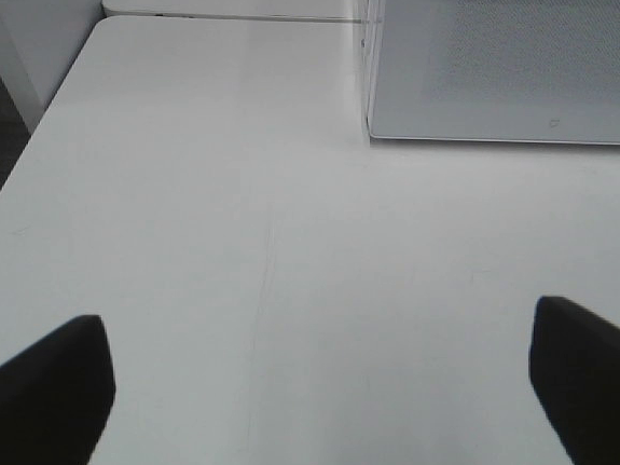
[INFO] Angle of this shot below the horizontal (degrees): 51
